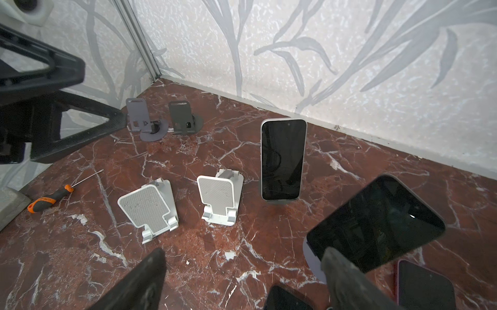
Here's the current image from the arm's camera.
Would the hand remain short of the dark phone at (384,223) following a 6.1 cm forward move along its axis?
Yes.
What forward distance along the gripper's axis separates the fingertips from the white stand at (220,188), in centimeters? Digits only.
18.5
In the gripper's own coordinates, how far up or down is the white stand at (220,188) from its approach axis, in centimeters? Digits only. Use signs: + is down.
9.4
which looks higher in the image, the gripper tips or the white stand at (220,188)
The white stand at (220,188).
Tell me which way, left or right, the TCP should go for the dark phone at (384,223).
right
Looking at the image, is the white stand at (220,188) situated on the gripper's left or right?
left
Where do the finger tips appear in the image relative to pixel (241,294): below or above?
Above.
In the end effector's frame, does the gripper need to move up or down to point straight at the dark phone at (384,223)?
down
